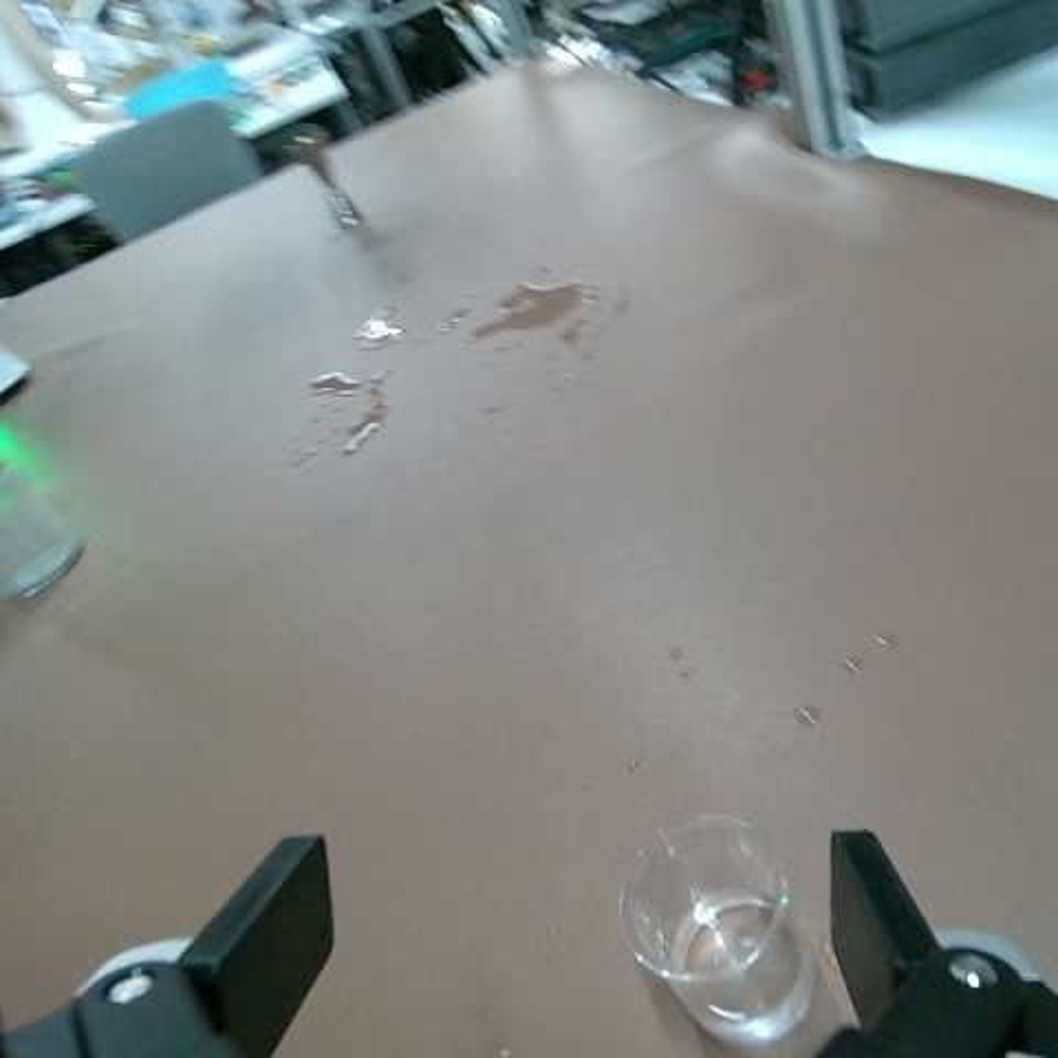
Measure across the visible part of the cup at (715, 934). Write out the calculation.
Physical size ~ 5.7 cm
Opposite edges: (637, 959), (793, 911)
Size in pixels = sqrt((793 - 637)**2 + (959 - 911)**2) = 163 px
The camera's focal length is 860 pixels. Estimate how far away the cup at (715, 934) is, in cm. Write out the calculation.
Distance = focal length * physical size / size in pixels = 860 * 5.7 / 163 = 30.1 cm
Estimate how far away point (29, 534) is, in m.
0.648
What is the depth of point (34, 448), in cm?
92.1
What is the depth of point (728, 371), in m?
0.568
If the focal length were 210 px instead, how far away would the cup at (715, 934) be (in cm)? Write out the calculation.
Distance = focal length * physical size / size in pixels = 210 * 5.7 / 163 = 7.3 cm
